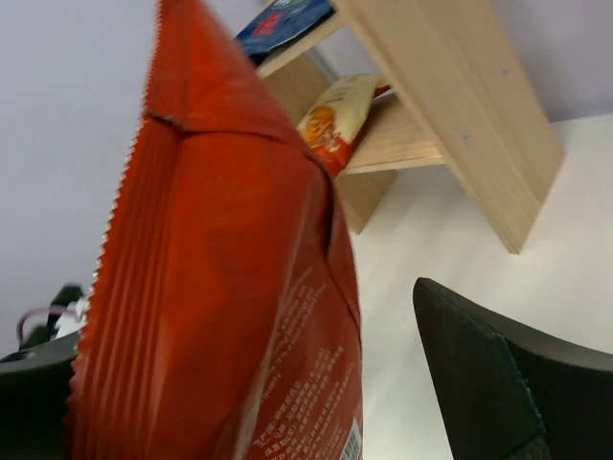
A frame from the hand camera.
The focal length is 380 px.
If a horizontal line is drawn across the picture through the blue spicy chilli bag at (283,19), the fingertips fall below it.
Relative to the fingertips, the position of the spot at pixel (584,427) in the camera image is lower.
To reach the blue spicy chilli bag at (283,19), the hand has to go left.
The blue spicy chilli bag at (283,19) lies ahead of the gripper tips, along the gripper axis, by 434 mm.
